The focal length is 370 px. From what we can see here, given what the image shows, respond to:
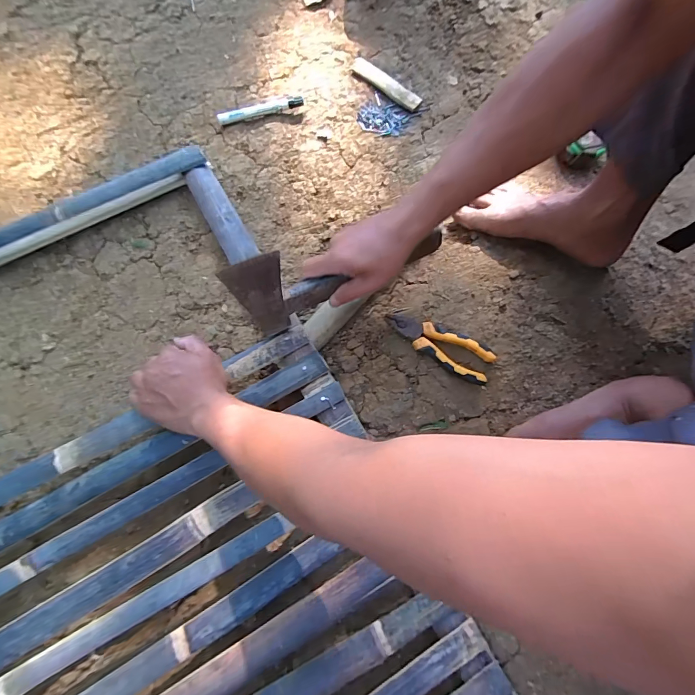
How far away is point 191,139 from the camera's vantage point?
62.1 centimetres

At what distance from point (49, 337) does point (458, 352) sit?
0.581 meters

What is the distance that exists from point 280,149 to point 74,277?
374 mm

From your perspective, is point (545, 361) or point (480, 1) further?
point (480, 1)

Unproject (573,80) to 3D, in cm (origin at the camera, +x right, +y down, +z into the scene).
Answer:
(18.1, -21.3, 29.6)

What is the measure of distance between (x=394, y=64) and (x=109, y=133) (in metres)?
0.512

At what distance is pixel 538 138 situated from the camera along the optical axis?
331 mm

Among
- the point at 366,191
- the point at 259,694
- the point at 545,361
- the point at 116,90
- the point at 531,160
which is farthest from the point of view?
the point at 116,90

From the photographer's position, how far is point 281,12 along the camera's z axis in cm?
71.4

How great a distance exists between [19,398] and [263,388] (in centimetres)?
34.8

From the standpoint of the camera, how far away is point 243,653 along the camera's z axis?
398 mm

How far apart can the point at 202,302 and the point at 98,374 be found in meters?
0.172

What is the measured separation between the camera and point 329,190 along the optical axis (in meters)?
0.592

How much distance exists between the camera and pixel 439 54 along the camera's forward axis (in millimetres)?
689

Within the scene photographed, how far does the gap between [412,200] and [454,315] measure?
0.658 feet

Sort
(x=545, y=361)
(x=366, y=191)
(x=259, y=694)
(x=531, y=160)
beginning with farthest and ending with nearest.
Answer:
(x=366, y=191)
(x=545, y=361)
(x=259, y=694)
(x=531, y=160)

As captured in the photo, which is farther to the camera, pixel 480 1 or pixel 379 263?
pixel 480 1

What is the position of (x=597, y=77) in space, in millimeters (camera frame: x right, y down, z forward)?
(197, -213, 292)

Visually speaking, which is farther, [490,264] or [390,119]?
[390,119]

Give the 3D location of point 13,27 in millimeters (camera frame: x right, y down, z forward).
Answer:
(-628, -602, 698)

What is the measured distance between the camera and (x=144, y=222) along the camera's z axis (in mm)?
577

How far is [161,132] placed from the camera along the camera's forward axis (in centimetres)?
62.8

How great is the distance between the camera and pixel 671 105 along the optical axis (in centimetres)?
36.9
